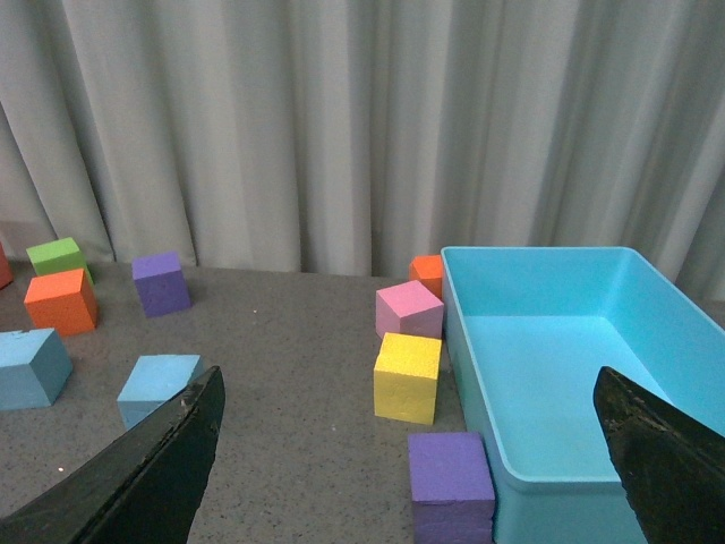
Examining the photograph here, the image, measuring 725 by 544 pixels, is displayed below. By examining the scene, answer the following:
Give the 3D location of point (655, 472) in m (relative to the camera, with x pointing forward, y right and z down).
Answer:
(0.081, 0.053, 0.035)

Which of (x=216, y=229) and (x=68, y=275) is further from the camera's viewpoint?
(x=216, y=229)

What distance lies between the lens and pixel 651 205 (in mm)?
649

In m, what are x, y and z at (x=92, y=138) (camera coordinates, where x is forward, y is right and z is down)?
(0.645, -0.391, -0.200)

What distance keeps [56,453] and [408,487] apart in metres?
0.33

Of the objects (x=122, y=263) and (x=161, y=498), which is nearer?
(x=161, y=498)

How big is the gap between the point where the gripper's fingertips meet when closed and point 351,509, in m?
0.32

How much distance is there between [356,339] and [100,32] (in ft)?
1.58

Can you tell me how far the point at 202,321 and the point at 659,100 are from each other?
2.105 feet

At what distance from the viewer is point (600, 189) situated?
2.082 feet

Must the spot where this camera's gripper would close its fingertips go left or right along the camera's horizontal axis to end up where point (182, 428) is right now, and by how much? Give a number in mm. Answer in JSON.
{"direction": "left", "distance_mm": 40}

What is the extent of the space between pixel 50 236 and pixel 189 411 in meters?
0.81

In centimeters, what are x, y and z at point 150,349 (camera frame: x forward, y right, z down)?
(55.2, -26.2, 8.9)

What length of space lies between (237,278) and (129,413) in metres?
0.32

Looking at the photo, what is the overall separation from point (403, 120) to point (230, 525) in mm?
522

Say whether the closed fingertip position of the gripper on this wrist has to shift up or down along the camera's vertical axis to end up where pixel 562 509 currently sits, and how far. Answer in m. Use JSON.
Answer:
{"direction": "down", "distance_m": 0.130}

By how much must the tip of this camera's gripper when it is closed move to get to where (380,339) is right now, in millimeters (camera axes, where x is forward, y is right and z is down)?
(465, 13, 55)

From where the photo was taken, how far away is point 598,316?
601mm

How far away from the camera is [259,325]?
1.946ft

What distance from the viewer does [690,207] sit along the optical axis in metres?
0.60

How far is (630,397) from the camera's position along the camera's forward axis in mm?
87

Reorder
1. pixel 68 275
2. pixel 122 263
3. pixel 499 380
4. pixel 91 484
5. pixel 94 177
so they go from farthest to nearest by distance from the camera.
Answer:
pixel 122 263 → pixel 94 177 → pixel 68 275 → pixel 499 380 → pixel 91 484

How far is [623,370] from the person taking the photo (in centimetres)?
51.1

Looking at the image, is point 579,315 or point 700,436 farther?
point 579,315

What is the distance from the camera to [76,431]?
445 millimetres

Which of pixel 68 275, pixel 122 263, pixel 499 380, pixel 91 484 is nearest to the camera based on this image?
pixel 91 484

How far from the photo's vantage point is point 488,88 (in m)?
0.62
